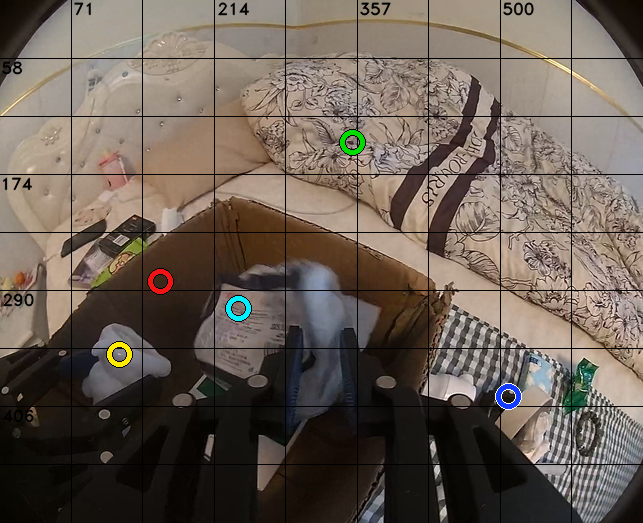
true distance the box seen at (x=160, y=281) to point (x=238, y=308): 9.3 centimetres.
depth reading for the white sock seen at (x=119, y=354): 9.6 centimetres.
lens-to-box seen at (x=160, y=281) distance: 19.4 centimetres.
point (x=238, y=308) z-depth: 17.0 centimetres.
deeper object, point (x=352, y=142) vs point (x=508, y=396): Point (x=352, y=142).
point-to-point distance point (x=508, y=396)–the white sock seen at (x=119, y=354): 32.7 centimetres.
